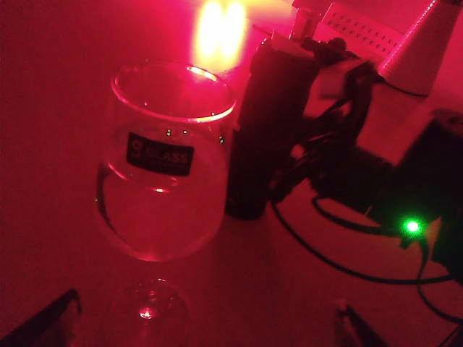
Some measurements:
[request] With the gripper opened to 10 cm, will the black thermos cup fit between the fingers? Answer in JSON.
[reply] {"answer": true}
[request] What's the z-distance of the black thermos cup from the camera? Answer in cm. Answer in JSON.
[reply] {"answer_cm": 30.4}
